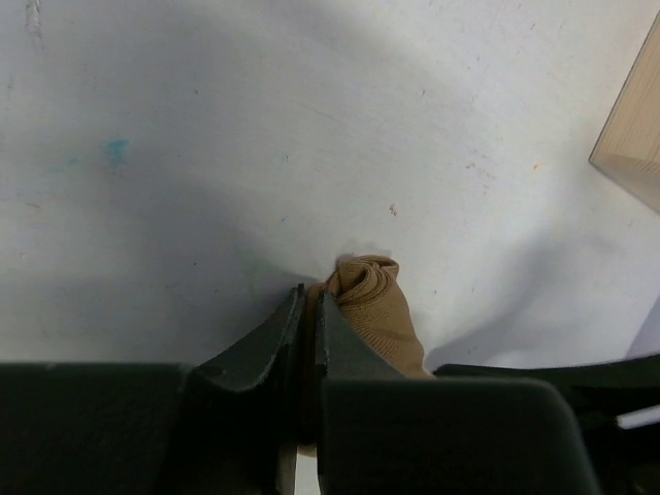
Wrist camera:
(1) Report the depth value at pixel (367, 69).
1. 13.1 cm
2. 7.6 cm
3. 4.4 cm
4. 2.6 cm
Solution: 1.
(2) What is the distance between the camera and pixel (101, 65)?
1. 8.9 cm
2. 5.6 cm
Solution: 1.
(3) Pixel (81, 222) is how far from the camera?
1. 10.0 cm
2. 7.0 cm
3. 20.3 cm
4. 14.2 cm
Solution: 1.
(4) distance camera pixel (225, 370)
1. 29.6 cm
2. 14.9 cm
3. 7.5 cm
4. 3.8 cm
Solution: 3.
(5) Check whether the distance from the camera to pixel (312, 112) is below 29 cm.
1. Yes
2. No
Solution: 1.
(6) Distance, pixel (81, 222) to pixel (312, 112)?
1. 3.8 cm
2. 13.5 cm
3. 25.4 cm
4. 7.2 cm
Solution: 4.
